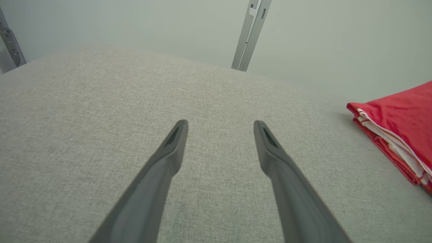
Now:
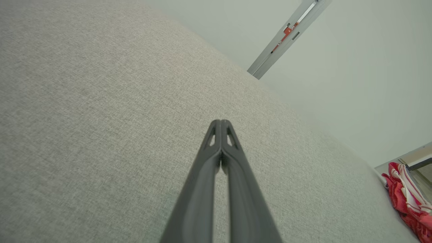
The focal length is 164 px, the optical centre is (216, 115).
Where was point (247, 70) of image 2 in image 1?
[231, 65]
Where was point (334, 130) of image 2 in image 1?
[342, 88]
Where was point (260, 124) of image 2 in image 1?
[245, 113]
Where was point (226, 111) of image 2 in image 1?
[204, 114]
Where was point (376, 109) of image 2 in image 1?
[377, 50]
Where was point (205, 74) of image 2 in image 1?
[174, 87]
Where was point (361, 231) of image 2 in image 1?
[399, 186]
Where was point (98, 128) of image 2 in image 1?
[69, 179]
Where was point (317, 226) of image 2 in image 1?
[340, 200]
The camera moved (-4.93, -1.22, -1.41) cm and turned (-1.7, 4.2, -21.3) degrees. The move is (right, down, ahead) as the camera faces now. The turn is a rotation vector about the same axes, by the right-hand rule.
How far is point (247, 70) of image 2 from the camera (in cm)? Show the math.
Match in image 1: (231, 65)
Lens distortion: small
Without the rotation = (231, 65) rotated by (1.7, -4.2, 21.3) degrees = (237, 67)
Parallax in x = 237 - 247 = -10 px
Pixels from centre = 237 - 216 = 21 px
Depth = (focal length · move right - pixels from centre · move ahead) / parallax = (164 · (-4.93) - 21 · (-1.41)) / (-10) = (-808.52 - (-29.61)) / (-10) = -778.91 / (-10) = 77.9 cm
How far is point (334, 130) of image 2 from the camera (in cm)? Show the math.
Match in image 1: (342, 88)
Lens distortion: small
Without the rotation = (342, 88) rotated by (1.7, -4.2, 21.3) degrees = (326, 128)
Parallax in x = 326 - 334 = -8 px, too small to triangulate
Depth ≈ 88.2 cm
